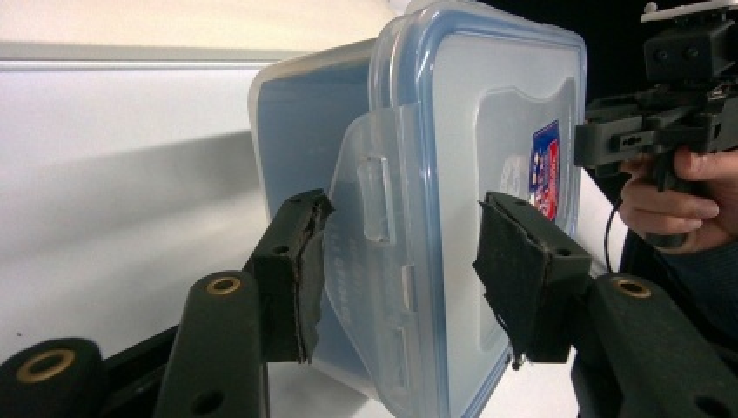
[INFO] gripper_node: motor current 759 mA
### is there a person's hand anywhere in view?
Yes, at the right side.

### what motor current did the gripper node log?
The gripper node logged a motor current of 759 mA.

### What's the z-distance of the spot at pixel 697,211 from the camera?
25.4 cm

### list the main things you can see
Plastic box with lid, black gripper fingers, a hand, black handheld device

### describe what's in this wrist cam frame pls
A clear plastic box with a snap-on lid is tilted between two black gripper fingers, while a hand at the right holds another black gripper device.

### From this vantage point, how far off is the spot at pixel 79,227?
13.6 cm

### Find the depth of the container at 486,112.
13.3 cm

